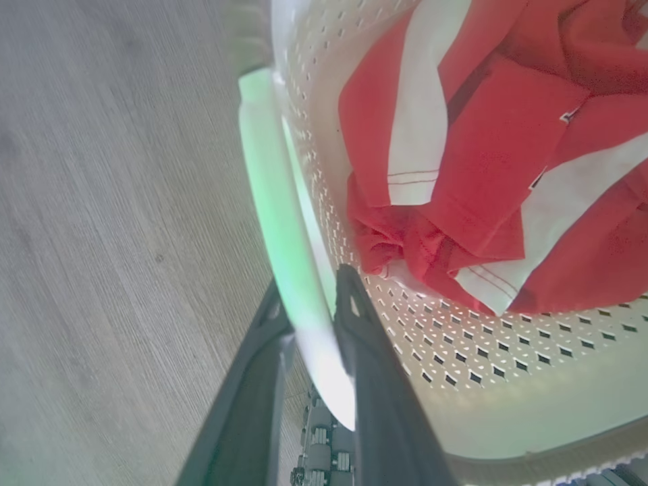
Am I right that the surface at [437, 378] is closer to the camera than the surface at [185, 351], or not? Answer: yes
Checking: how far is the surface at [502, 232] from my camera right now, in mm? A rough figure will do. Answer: 170
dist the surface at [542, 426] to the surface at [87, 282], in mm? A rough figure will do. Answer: 481
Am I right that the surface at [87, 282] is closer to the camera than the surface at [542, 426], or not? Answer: no
